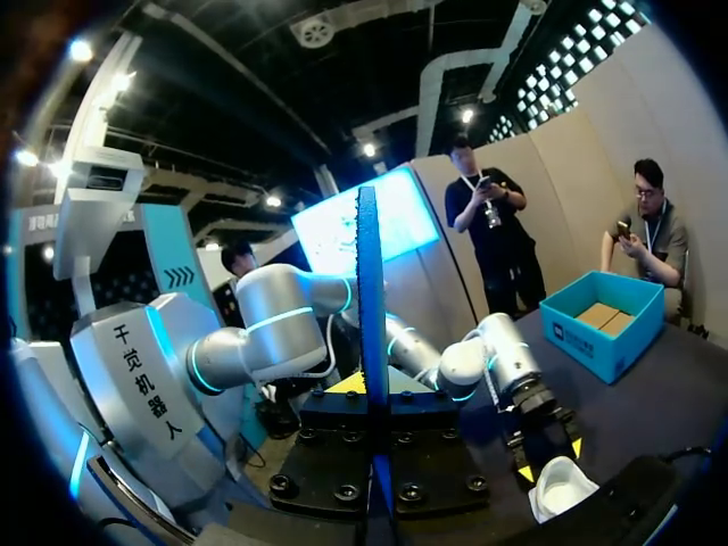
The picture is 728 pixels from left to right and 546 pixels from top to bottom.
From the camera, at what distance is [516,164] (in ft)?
6.335

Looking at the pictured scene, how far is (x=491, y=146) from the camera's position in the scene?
76.04 inches

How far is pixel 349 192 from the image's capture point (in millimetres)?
1831

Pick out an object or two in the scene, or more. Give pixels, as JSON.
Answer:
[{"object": "insole", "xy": [370, 296]}, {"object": "shoe", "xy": [563, 484]}]

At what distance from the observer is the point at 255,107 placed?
9.048ft

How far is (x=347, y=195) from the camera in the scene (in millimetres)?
1833

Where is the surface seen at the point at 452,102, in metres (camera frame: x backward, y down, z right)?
(-4.148, -3.986, 1.614)

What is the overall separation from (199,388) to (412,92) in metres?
5.333

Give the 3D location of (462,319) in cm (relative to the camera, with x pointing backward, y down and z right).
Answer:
(-199.6, 34.3, 71.6)

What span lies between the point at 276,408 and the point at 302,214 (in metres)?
1.954

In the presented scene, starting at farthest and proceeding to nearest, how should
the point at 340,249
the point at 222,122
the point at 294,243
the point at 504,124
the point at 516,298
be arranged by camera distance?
1. the point at 504,124
2. the point at 222,122
3. the point at 294,243
4. the point at 340,249
5. the point at 516,298

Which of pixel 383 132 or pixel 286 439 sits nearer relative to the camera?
pixel 286 439

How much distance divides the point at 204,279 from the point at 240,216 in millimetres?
3543

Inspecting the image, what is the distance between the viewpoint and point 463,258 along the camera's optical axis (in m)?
1.927

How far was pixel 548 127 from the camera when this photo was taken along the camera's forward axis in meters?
1.600

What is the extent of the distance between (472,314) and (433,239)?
0.742 m

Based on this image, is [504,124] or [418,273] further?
[504,124]

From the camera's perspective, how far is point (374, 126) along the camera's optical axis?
449.7 cm
